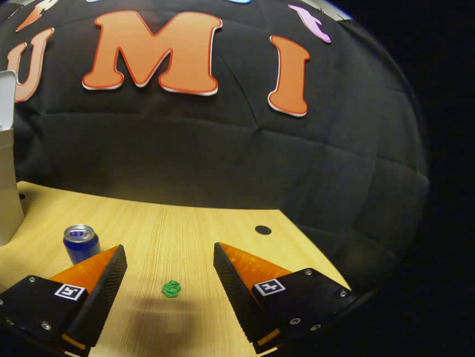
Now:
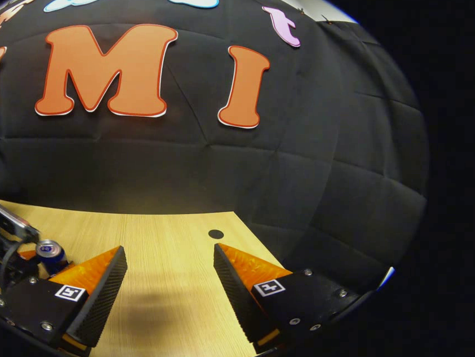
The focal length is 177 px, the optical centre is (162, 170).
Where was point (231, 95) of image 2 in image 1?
[279, 80]
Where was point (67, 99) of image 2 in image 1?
[117, 73]
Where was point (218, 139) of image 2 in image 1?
[269, 124]
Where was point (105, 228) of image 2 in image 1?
[141, 218]
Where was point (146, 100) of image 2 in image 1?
[197, 78]
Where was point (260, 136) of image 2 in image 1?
[309, 126]
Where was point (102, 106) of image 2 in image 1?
[153, 81]
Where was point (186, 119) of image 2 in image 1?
[236, 101]
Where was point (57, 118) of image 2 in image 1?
[105, 93]
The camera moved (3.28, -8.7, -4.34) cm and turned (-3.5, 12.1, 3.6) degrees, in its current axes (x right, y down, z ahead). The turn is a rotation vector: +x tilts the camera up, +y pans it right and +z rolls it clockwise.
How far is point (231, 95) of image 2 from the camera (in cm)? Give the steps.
Match in image 1: (279, 80)
Lens distortion: too large to triangulate
Depth by eye ≈ 46.3 cm
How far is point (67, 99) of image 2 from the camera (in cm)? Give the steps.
Match in image 1: (117, 73)
Lens distortion: too large to triangulate
Depth by eye ≈ 38.5 cm
